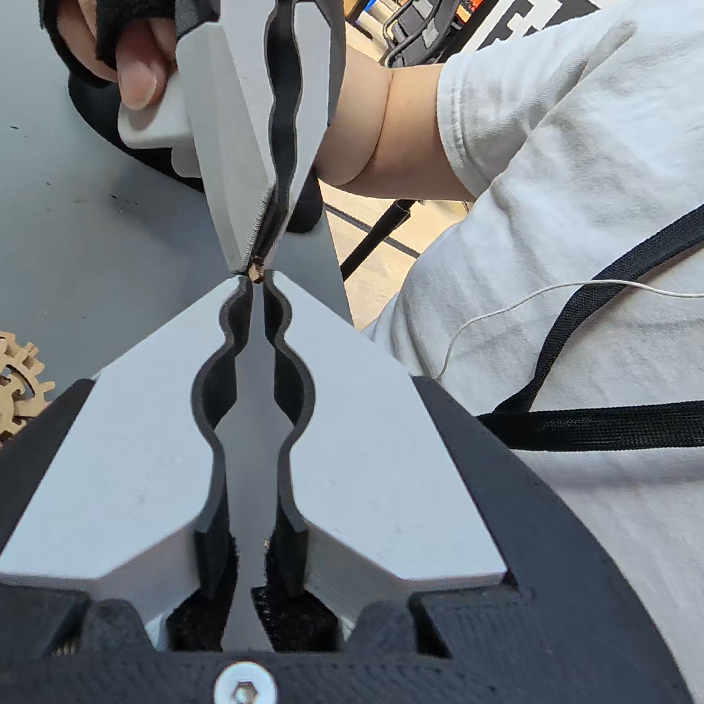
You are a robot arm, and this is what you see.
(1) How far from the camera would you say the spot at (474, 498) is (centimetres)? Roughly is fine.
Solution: 8
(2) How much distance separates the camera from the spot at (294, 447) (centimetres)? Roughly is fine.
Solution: 8
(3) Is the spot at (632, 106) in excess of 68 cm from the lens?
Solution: nope
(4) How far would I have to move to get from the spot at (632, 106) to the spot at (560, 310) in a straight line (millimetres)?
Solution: 115
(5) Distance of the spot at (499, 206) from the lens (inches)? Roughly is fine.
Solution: 13
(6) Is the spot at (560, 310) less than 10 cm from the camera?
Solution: nope
